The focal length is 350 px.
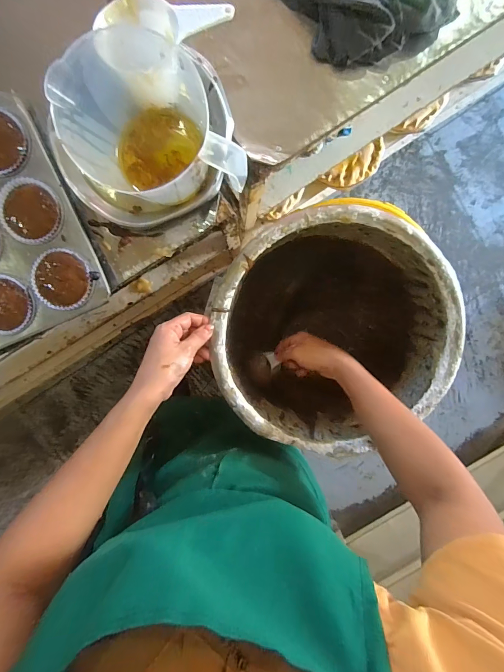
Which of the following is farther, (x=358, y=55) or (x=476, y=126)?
(x=476, y=126)

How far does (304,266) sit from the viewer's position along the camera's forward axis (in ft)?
2.48

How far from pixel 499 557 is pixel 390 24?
511mm

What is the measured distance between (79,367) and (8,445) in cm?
50.1

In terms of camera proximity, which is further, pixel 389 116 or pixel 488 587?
pixel 389 116

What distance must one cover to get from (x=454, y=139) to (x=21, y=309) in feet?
4.87

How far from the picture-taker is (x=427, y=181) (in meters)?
1.27

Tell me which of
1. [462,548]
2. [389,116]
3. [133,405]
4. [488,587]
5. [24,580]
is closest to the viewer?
[488,587]

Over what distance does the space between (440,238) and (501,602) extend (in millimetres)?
1366

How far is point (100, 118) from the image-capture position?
1.148 feet

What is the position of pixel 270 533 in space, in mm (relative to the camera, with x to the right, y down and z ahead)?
(14, 145, 255)

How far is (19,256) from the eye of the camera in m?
0.42

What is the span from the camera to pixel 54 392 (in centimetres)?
135.1

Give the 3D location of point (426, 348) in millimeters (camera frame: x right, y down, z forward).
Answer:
(274, 20, 544)

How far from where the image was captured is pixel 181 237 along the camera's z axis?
1.440ft

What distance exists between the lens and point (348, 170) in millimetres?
896

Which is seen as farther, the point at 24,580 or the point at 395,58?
the point at 395,58

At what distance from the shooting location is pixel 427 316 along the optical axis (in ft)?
1.80

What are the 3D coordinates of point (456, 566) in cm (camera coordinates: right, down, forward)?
(14.2, 16.0, 24.2)

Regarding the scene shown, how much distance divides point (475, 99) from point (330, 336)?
1146mm

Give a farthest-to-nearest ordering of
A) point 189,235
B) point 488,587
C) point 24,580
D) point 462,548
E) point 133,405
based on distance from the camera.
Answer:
1. point 189,235
2. point 133,405
3. point 24,580
4. point 462,548
5. point 488,587

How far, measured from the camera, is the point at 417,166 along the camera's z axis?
127.1 cm

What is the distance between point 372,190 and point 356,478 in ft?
3.71
